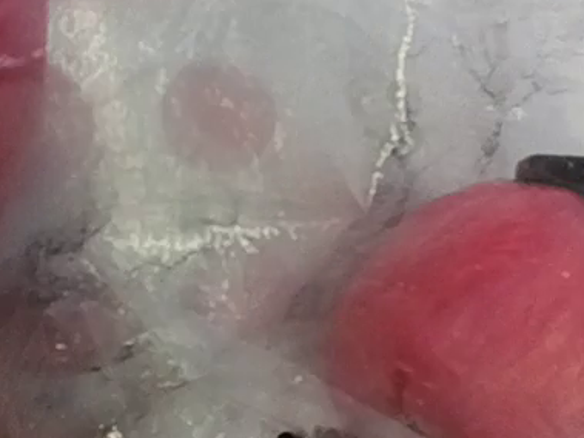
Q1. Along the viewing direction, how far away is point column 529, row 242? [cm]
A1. Around 8.6 centimeters

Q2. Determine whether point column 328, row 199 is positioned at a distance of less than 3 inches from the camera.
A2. No

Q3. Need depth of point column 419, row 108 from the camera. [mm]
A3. Around 134 millimeters

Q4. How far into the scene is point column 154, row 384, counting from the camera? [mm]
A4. Around 111 millimeters

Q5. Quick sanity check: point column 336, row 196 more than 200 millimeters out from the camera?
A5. No

